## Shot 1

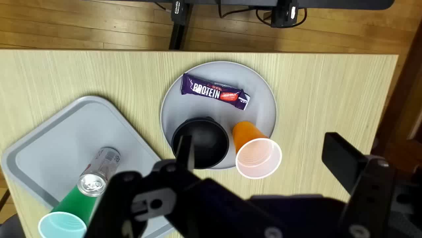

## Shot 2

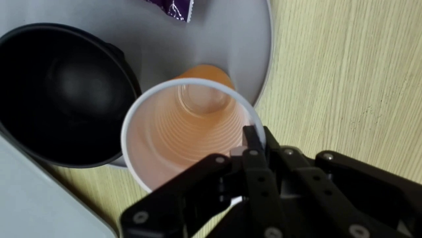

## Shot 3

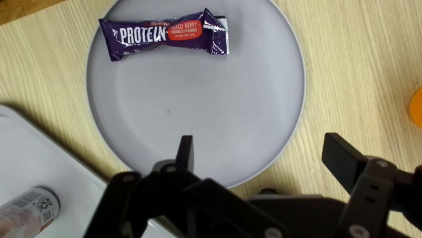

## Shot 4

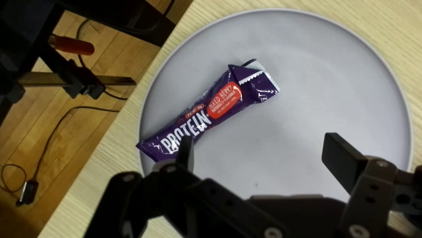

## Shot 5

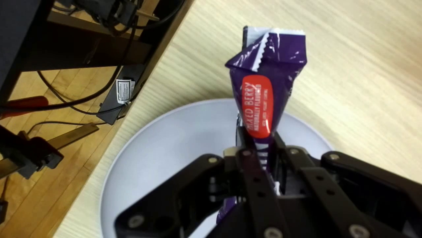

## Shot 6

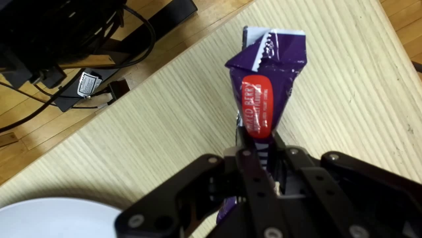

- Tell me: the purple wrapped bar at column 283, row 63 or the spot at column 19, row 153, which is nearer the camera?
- The purple wrapped bar at column 283, row 63.
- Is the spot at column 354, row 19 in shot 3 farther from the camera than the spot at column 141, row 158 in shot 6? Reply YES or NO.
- YES.
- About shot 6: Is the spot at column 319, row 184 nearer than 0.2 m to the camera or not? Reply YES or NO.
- YES.
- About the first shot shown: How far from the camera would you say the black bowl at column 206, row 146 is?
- 0.569 m.
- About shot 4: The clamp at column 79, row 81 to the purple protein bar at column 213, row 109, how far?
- 0.174 m.
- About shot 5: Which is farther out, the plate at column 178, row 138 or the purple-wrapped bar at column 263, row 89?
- The plate.
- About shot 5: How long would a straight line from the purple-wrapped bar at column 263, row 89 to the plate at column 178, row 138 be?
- 0.135 m.
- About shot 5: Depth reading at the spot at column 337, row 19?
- 0.218 m.
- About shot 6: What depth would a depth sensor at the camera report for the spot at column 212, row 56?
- 0.211 m.
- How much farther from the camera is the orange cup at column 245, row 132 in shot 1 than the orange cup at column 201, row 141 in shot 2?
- 0.306 m.
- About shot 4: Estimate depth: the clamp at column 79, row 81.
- 0.287 m.
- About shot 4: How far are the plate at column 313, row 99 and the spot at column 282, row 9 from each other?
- 0.091 m.
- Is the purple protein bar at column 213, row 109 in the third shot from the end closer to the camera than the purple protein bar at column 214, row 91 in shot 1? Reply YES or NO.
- YES.
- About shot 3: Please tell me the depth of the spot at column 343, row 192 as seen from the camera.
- 0.306 m.
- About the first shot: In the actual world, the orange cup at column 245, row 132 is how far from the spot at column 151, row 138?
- 0.220 m.
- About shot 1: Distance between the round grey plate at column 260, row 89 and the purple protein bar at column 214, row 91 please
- 0.105 m.
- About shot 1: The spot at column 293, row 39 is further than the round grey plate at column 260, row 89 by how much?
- 0.752 m.
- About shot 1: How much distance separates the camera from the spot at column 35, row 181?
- 0.587 m.
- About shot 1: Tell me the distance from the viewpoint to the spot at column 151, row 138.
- 0.564 m.
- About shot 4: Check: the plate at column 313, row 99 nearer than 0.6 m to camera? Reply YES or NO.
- YES.
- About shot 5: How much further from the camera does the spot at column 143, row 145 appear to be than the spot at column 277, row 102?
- 0.113 m.
